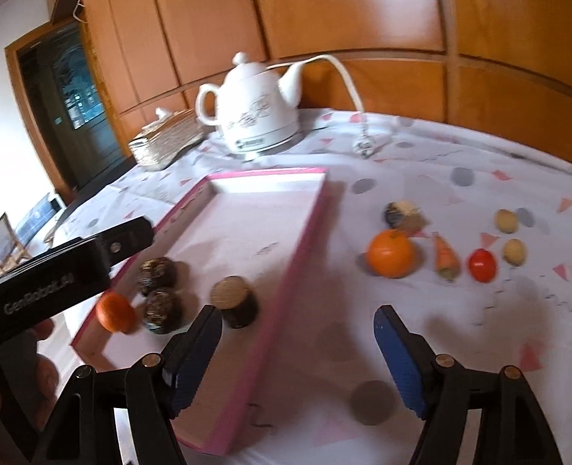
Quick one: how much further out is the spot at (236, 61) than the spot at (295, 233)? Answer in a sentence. The difference in camera distance, the spot at (236, 61) minus the spot at (295, 233), is 12.4 cm.
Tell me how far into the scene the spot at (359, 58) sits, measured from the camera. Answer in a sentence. The spot at (359, 58) appears at a camera distance of 39.1 cm.
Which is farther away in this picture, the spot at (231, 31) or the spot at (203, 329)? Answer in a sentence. In this photo, of the spot at (231, 31) and the spot at (203, 329), the more distant one is the spot at (231, 31).
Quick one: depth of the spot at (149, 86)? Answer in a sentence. Seen from the camera, the spot at (149, 86) lies at a depth of 79.4 cm.
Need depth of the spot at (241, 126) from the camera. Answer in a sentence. The camera is separated from the spot at (241, 126) by 41.7 cm.
